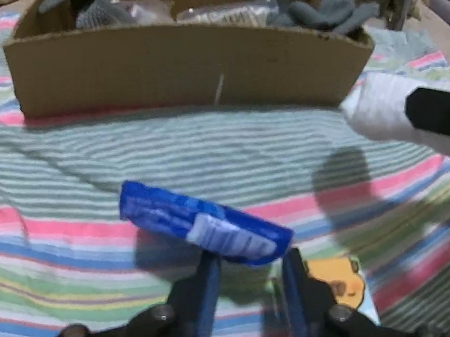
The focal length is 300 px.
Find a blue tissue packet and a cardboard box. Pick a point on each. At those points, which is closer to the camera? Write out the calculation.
Blue tissue packet: pixel (249, 240), depth ≈ 10.6 cm
Cardboard box: pixel (64, 71), depth ≈ 14.1 cm
Depths: 10.6 < 14.1
Closer to the camera: blue tissue packet
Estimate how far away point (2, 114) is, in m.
0.154
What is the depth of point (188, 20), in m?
0.213
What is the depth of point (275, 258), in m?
0.110
